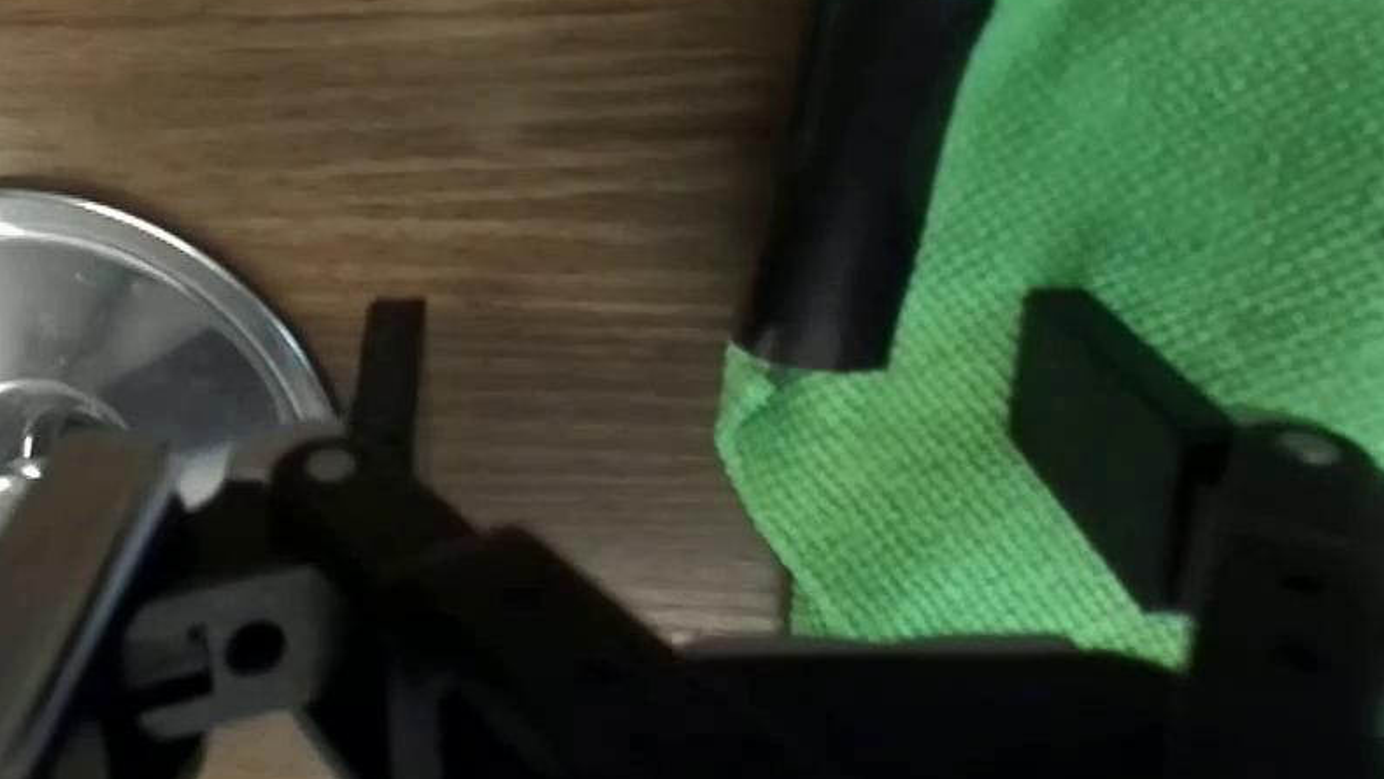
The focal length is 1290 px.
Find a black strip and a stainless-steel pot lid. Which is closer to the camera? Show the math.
Black strip: pixel (862, 172), depth ≈ 16.9 cm
Stainless-steel pot lid: pixel (18, 337), depth ≈ 21.5 cm
Comparison: 16.9 < 21.5
Answer: black strip
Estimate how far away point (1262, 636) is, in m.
0.089
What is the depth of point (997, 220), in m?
0.175
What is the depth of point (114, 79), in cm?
20.2
